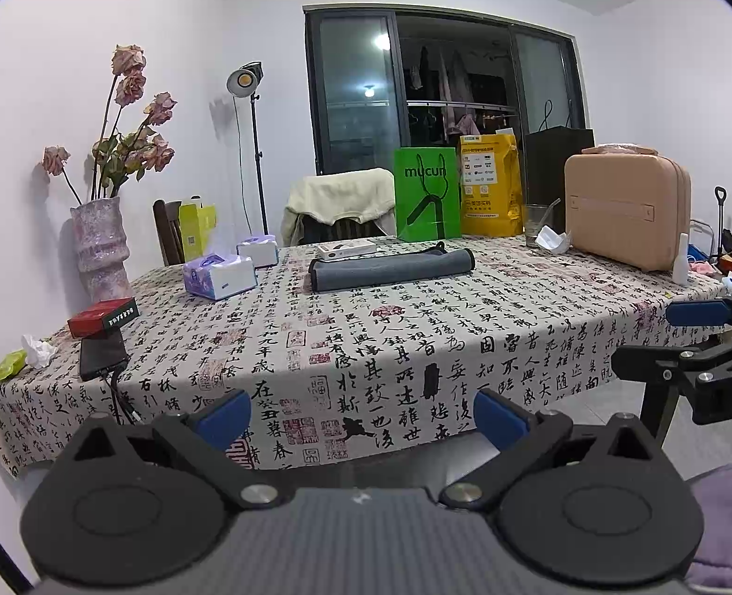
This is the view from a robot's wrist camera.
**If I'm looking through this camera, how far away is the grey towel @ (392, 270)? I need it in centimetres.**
58.6 centimetres

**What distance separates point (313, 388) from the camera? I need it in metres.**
0.346 metres

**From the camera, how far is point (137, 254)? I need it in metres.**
0.918 metres

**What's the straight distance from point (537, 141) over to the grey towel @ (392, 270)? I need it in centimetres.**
69.3 centimetres

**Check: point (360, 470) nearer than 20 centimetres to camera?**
no

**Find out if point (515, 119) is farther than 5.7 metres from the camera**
no

